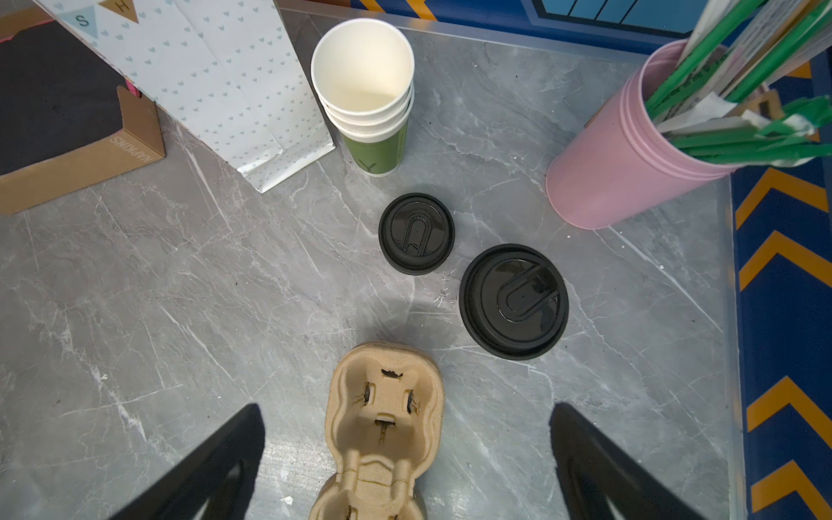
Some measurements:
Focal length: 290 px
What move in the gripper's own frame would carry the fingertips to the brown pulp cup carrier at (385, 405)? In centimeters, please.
2.4 centimeters to the left; 18.0 centimeters down; 14.3 centimeters forward
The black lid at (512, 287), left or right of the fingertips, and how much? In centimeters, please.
8.3 centimeters to the right
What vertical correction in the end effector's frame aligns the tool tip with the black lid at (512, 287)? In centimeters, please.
3.9 centimeters down
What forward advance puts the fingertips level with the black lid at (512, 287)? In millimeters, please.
approximately 136 millimeters
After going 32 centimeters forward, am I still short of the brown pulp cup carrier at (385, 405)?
nope
